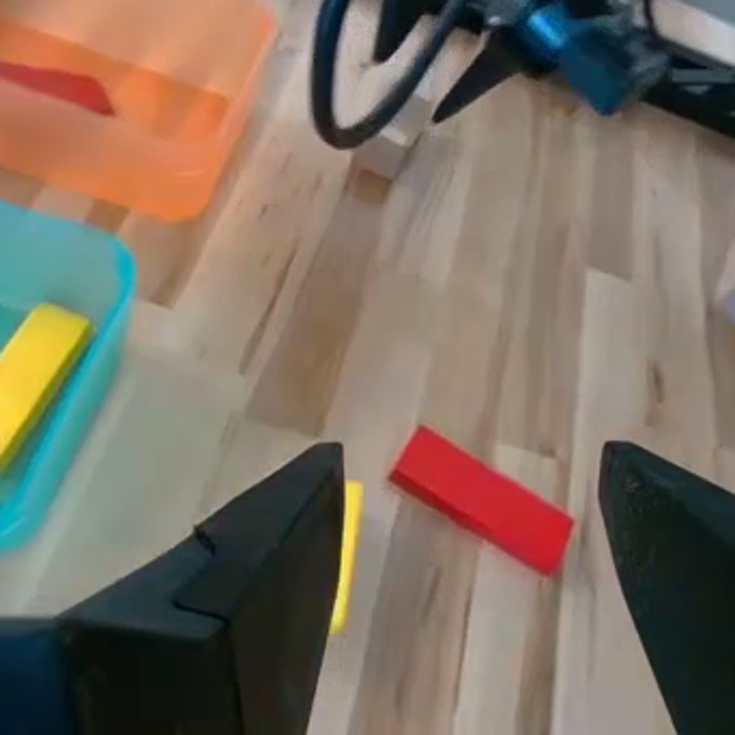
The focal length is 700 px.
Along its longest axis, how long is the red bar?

Maybe 4 inches.

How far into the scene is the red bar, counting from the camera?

Roughly 13 inches from the viewpoint.

